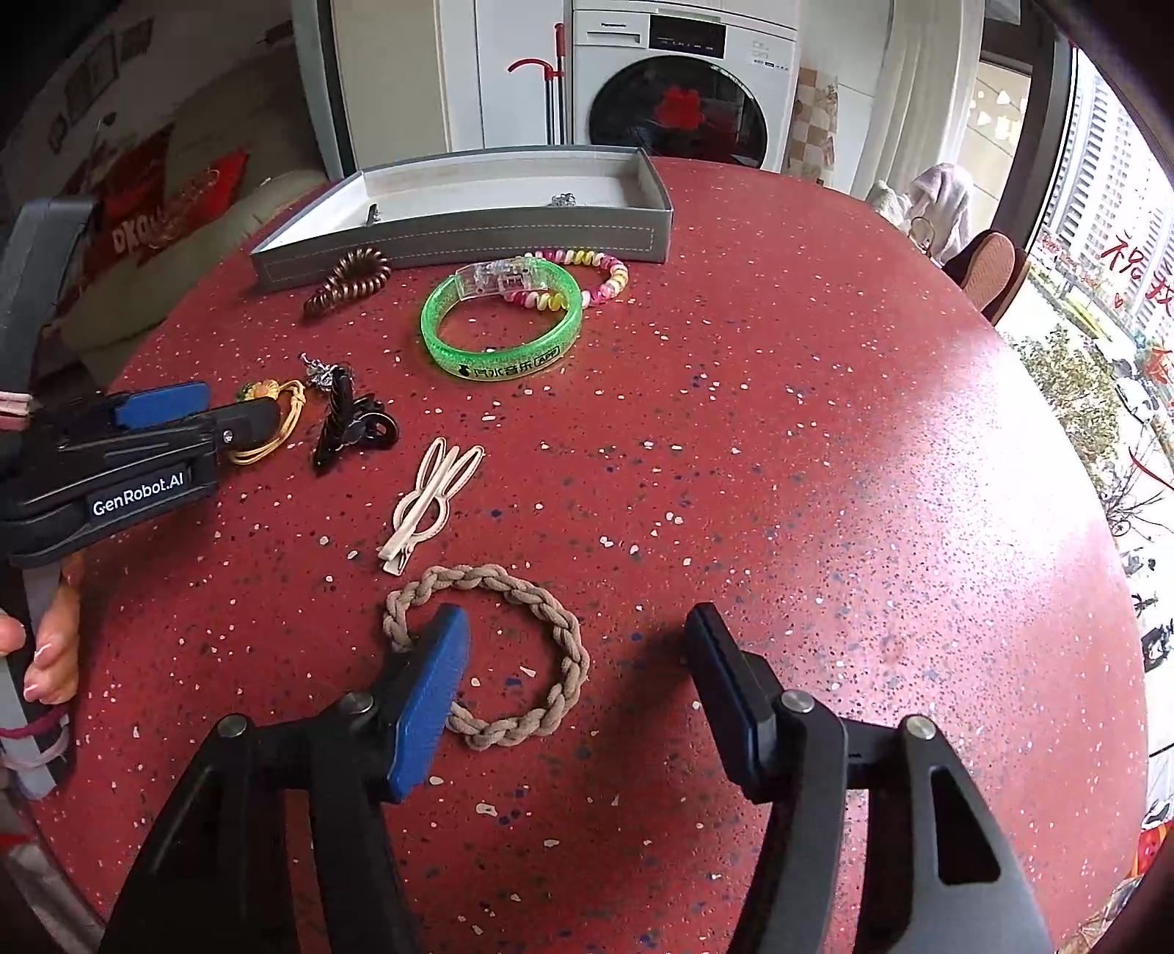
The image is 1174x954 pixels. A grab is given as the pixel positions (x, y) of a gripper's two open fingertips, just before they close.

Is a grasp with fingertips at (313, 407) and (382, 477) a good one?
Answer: Yes

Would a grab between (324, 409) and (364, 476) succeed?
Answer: Yes

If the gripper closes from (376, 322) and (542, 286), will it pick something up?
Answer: No

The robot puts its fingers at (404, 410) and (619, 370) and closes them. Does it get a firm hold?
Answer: No

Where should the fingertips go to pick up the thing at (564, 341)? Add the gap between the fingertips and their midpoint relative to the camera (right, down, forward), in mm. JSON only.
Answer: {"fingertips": [[409, 343], [598, 315]], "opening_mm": 90, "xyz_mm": [-33, -81, 198]}

